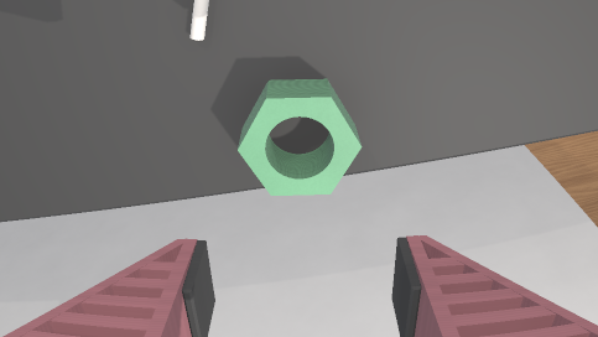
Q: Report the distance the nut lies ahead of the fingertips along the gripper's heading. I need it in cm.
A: Close to 8.8 cm.
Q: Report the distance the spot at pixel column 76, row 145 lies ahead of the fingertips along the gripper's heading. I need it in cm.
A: Close to 9.5 cm.
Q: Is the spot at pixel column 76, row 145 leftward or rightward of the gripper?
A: Left.
